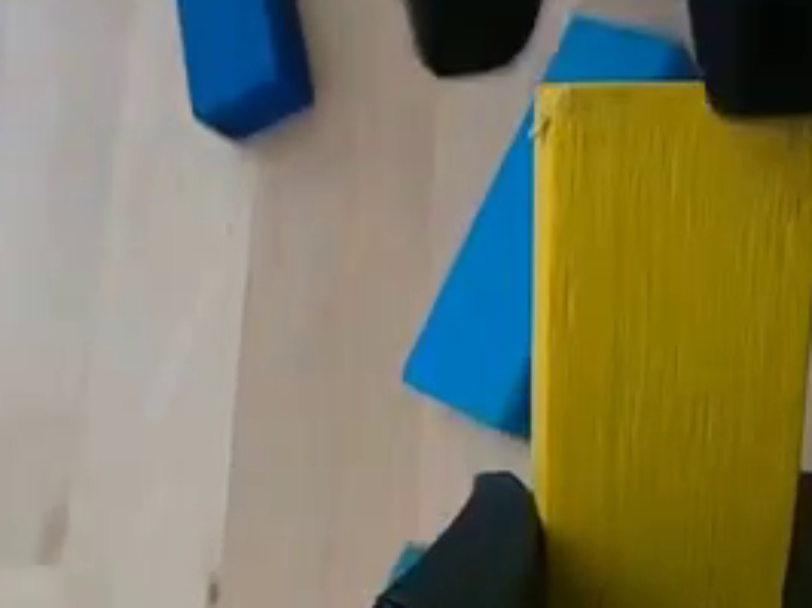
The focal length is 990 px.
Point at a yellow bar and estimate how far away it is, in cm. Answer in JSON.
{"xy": [679, 190], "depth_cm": 8.6}
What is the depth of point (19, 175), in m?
0.264
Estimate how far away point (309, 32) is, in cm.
23.3
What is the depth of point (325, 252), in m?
0.217
